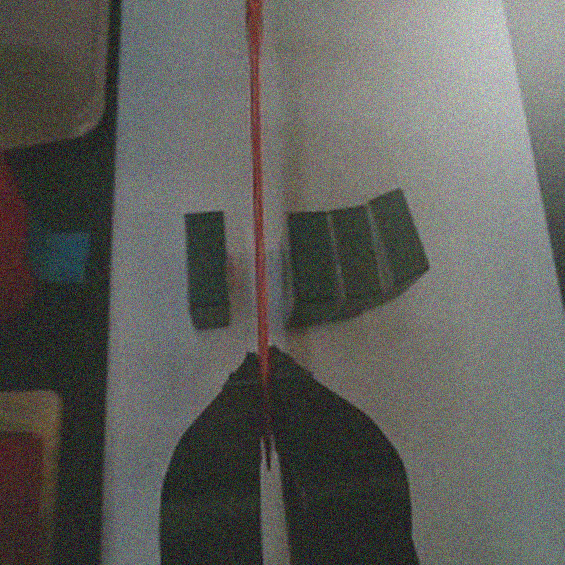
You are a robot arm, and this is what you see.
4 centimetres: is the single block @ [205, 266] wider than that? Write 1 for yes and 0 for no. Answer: 0
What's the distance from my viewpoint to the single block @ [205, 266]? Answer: 17.4 centimetres
